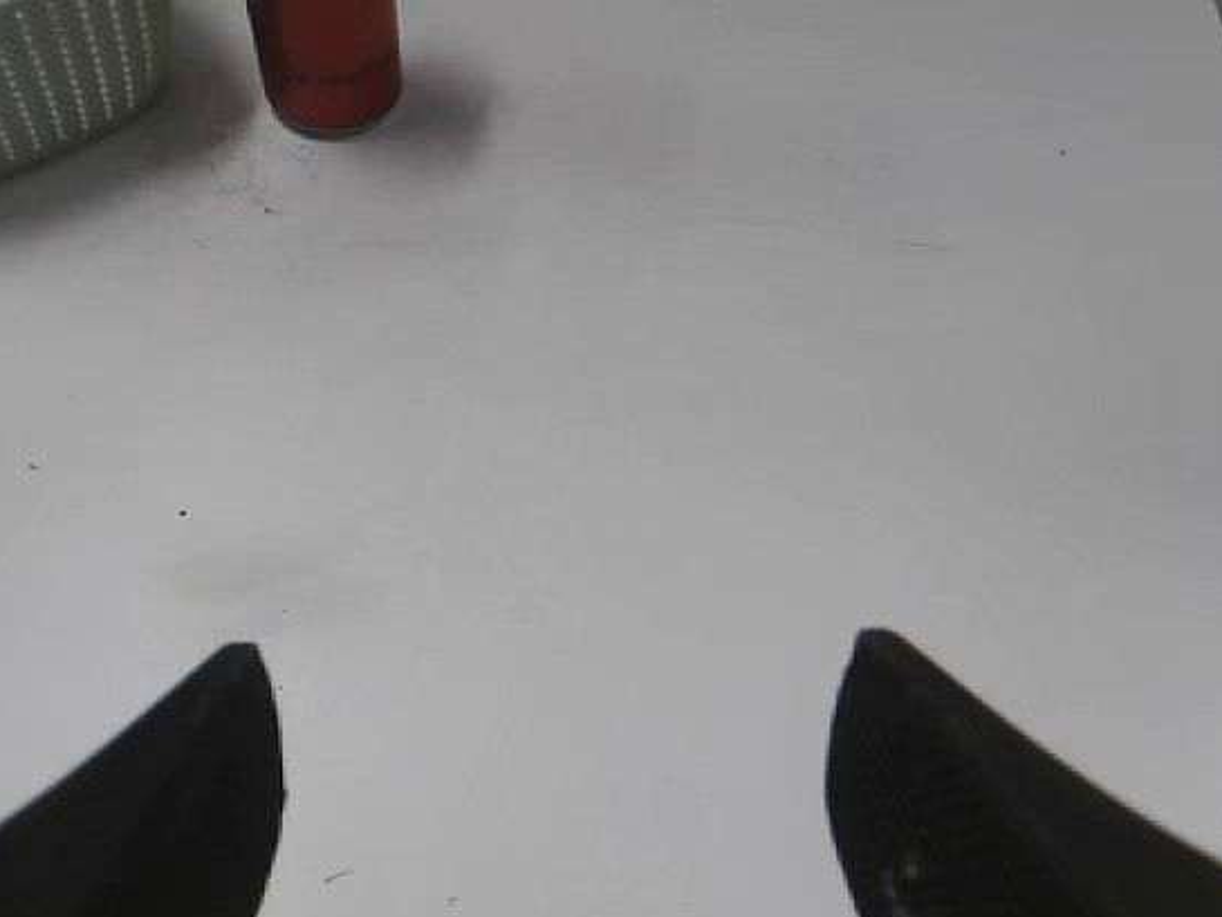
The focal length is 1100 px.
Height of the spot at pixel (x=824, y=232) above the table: 0.0 inches.
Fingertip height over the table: 7.6 inches.
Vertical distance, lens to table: 12.2 inches.
